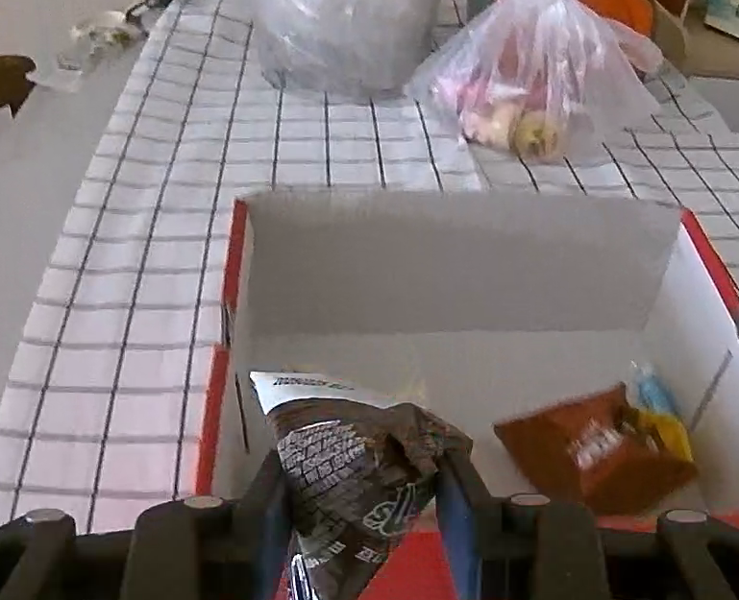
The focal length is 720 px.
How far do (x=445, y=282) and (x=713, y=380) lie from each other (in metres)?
0.170

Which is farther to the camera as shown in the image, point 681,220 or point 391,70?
point 391,70

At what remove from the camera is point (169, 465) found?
37.6cm

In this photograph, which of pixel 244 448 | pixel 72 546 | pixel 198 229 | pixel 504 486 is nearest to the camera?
pixel 72 546

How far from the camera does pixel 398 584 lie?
0.278 meters

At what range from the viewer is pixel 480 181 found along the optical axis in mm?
577

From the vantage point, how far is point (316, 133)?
64.5 centimetres

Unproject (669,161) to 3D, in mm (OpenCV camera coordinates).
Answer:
(291, -134, 647)

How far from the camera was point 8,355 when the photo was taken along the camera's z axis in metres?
0.426

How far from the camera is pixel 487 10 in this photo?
59.2 centimetres

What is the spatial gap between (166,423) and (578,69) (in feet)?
1.431

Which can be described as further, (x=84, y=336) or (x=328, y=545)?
(x=84, y=336)

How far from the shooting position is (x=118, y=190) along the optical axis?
56.1cm

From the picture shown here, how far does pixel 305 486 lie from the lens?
0.126 metres

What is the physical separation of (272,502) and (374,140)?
56.3 centimetres

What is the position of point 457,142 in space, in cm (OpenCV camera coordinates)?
(8.0, -14.3, 63.8)

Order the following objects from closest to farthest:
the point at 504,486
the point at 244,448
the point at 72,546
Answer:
the point at 72,546
the point at 244,448
the point at 504,486

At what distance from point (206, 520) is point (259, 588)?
0.47 inches

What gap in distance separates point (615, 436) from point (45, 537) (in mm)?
304

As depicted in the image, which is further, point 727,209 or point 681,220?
point 727,209

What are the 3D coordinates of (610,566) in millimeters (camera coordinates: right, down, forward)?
(32, 35, 87)

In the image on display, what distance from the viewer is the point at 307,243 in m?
0.409

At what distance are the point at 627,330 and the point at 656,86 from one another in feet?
1.398
